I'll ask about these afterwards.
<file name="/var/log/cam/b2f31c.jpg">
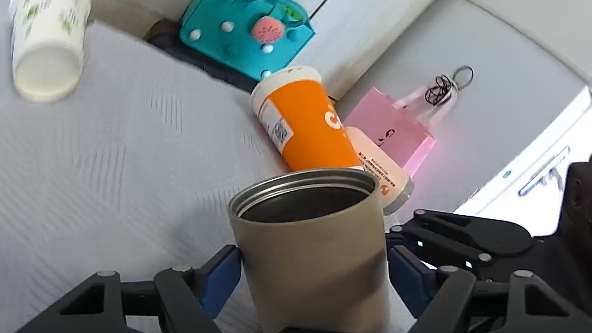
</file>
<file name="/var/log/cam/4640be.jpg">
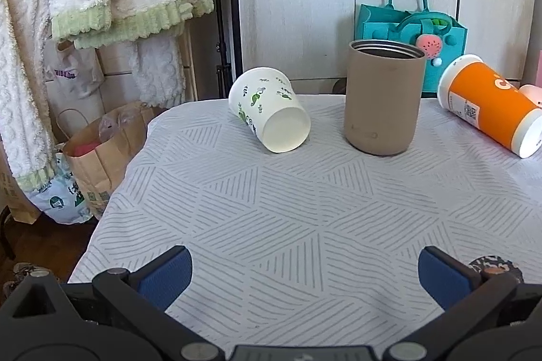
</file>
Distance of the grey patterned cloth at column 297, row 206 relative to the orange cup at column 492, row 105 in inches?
10.1

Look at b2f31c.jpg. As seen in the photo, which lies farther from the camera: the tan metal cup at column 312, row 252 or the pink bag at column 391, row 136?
pink bag

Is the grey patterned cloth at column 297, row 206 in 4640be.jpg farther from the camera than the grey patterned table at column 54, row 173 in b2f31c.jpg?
Yes

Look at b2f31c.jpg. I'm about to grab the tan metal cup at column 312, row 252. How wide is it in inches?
2.4

